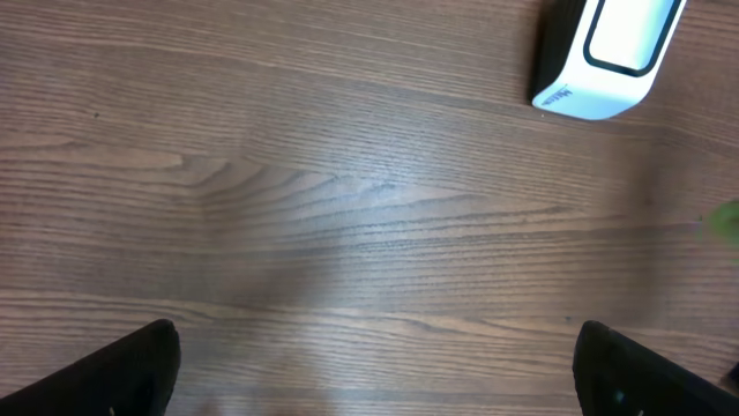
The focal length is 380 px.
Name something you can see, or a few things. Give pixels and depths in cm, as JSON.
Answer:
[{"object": "table", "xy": [345, 173], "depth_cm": 34.5}]

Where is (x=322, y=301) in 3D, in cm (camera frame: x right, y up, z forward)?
(-4.5, -8.3, 33.9)

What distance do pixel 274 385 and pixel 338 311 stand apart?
85 millimetres

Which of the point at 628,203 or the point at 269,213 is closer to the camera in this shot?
the point at 269,213

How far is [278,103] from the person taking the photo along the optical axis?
334mm

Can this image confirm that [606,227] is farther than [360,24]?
Yes

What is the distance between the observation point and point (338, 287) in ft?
1.121

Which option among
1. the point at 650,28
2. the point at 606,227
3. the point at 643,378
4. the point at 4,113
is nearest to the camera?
the point at 643,378

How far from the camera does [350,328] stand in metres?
0.343

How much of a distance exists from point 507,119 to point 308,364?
30.2cm

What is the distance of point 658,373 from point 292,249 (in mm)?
293

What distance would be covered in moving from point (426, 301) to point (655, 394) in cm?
30.0

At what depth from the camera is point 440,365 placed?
35.9 centimetres

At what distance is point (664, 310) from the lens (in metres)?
0.409

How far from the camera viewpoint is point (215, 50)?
32.5 centimetres

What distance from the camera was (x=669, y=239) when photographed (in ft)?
1.350

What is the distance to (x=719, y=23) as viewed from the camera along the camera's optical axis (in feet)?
1.404

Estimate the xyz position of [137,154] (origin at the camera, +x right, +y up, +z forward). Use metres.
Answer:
(-0.196, 0.046, 0.312)
